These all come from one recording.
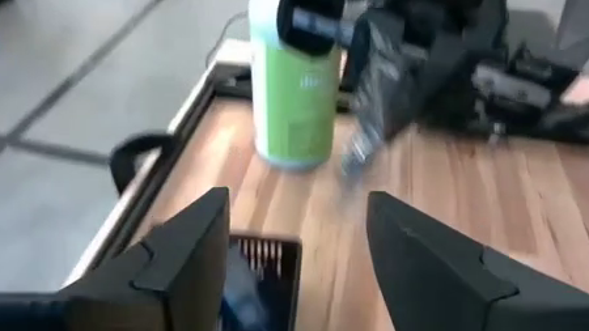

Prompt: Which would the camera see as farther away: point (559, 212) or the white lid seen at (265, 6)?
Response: Point (559, 212).

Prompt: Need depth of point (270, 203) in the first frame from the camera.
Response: Approximately 0.52 meters.

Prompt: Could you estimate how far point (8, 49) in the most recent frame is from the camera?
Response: Approximately 2.49 meters.

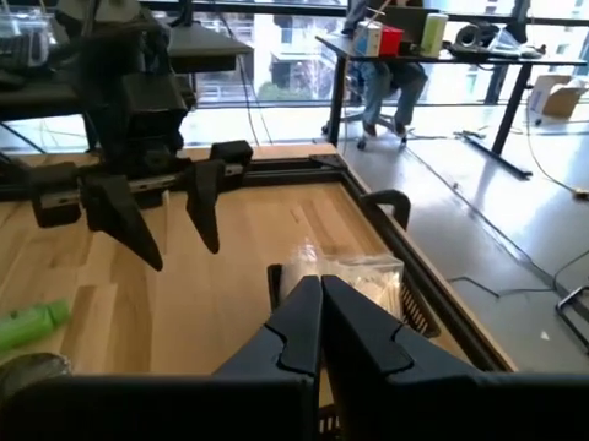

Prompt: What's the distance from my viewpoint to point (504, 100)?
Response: Approximately 3.92 meters.

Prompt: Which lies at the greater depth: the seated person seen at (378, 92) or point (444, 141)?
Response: Point (444, 141).

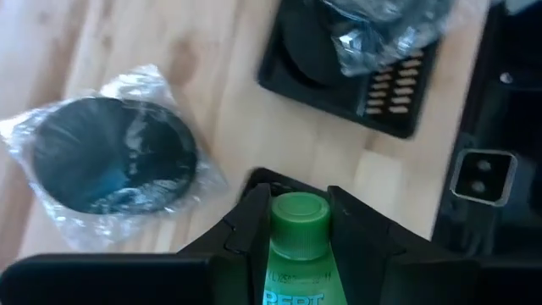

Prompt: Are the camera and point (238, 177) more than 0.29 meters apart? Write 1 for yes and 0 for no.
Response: 0

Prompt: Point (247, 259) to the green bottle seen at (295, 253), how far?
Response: Approximately 0.03 meters.

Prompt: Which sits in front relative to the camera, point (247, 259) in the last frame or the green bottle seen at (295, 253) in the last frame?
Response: Point (247, 259) in the last frame.

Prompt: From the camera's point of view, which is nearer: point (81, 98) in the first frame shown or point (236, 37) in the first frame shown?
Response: Point (81, 98) in the first frame shown.

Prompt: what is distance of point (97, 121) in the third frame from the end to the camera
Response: Approximately 1.99 meters.

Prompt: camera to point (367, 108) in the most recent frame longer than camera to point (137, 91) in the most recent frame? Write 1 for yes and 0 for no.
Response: 1

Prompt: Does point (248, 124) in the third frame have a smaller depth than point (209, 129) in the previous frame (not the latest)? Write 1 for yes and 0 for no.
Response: 1

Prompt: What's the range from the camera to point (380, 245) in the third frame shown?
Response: Approximately 0.06 meters.

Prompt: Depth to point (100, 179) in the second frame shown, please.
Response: Approximately 0.29 meters.

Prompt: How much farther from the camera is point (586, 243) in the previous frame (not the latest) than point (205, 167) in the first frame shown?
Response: 1.64 meters.

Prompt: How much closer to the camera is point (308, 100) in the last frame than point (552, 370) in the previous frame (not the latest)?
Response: 1.29 meters.

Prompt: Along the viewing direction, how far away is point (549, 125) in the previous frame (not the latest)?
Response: Approximately 3.88 meters.

